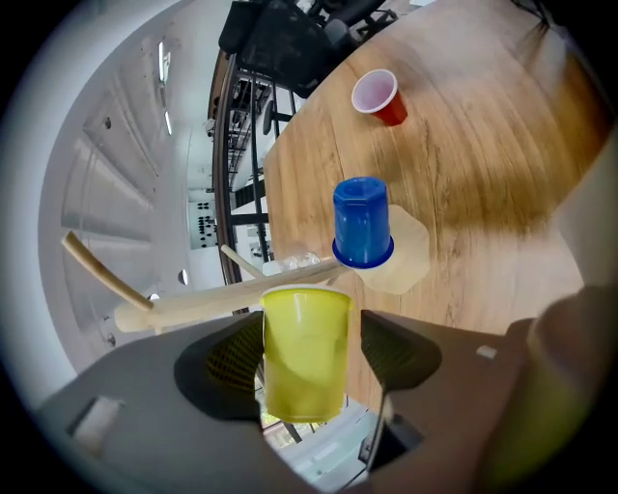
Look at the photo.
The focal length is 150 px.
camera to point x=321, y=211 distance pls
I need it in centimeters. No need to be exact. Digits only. 37
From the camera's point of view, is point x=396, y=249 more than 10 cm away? Yes.
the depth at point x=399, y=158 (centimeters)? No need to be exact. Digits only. 20
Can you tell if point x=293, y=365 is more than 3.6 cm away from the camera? Yes.
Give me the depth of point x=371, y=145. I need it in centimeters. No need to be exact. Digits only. 23
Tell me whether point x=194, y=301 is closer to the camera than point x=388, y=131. Yes.
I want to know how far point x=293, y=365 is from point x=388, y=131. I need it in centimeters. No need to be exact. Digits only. 33
